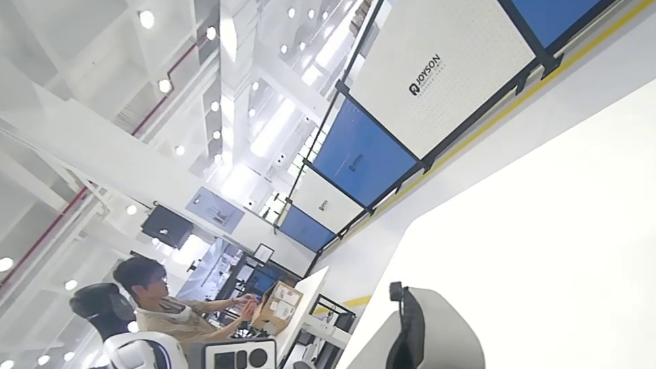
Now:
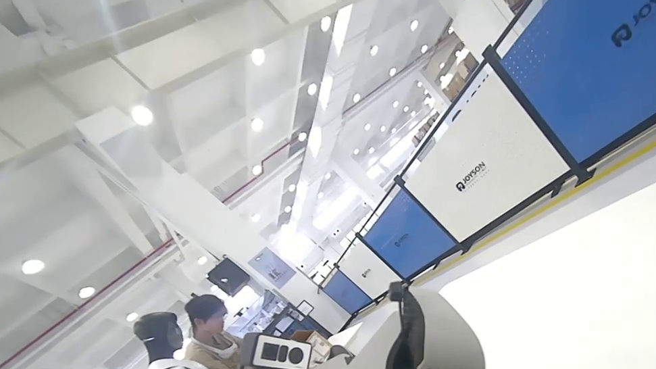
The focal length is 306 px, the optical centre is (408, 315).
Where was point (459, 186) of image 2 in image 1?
[413, 89]
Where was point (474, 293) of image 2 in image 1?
[448, 230]
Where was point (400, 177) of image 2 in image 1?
[342, 82]
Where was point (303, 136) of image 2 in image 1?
[212, 33]
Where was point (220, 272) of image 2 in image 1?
[156, 222]
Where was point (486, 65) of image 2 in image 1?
out of view
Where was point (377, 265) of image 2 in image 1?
[334, 195]
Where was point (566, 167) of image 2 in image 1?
[531, 55]
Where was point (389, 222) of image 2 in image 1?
[339, 142]
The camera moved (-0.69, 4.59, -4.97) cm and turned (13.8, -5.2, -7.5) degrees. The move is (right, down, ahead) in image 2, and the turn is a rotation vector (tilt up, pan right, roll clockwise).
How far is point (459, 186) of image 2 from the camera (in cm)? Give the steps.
Same point in image 1: (413, 89)
Lens distortion: small
With the camera's turn undone = (413, 89) rotated by (-13.8, 5.2, 7.5) degrees = (460, 190)
Parallax in y = 190 - 186 = 4 px, too small to triangulate
Depth by eye ~ 284.7 cm
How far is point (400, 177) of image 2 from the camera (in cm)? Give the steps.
Same point in image 1: (342, 82)
Lens distortion: small
With the camera's turn undone = (342, 82) rotated by (-13.8, 5.2, 7.5) degrees = (399, 180)
Parallax in y = 180 - 177 = 3 px, too small to triangulate
Depth by eye ~ 306.9 cm
